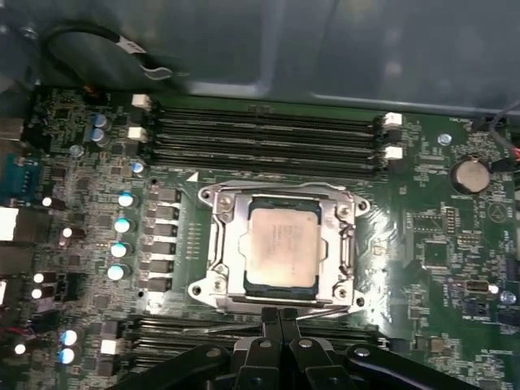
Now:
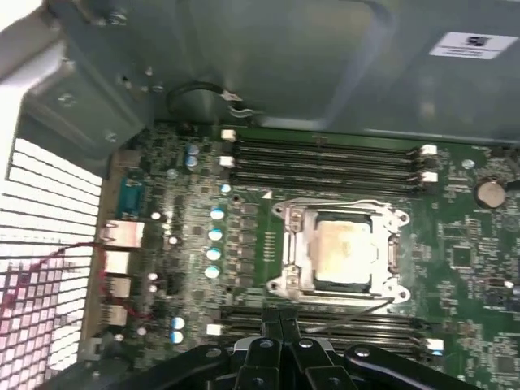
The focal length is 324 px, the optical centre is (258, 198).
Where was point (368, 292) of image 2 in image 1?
[315, 298]
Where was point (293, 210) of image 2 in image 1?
[222, 195]
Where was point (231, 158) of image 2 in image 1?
[141, 130]
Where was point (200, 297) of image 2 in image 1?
[103, 304]
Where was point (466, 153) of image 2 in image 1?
[442, 126]
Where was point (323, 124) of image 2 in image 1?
[262, 90]
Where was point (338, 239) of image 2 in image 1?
[277, 231]
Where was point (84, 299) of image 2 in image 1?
out of view
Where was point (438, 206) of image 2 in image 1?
[407, 191]
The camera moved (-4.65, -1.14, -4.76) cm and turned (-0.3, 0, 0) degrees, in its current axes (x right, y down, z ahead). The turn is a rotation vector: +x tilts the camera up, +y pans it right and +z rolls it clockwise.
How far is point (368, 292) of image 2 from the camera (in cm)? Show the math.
Same point in image 1: (315, 298)
Lens distortion: small
With the camera's turn undone = (315, 298) rotated by (0.3, 0, 0) degrees = (315, 296)
Disparity in x = 315 − 368 = -53 px
Pixels from centre = 315 − 258 = 57 px
Depth = (focal length × move right − pixels from centre × move ahead) / disparity = (324 × (-4.65) − 57 × (-4.76)) / (-53) = (-1506.6 − (-271.32)) / (-53) = -1235.28 / (-53) = 23.3 cm
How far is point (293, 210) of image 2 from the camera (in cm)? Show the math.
Same point in image 1: (222, 195)
Lens distortion: small
With the camera's turn undone = (222, 195) rotated by (0.3, 0, 0) degrees = (222, 193)
Disparity in x = 222 − 293 = -71 px
Pixels from centre = 222 − 258 = -36 px
Depth = (focal length × move right − pixels from centre × move ahead) / disparity = (324 × (-4.65) − (-36) × (-4.76)) / (-71) = (-1506.6 − 171.36) / (-71) = -1677.96 / (-71) = 23.6 cm
